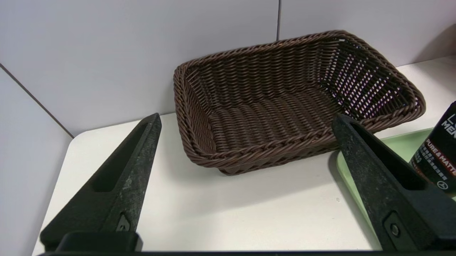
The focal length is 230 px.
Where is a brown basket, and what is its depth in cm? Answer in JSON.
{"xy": [262, 94], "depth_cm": 41.9}
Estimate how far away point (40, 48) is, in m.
0.316
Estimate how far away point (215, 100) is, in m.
0.409
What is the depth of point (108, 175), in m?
0.079
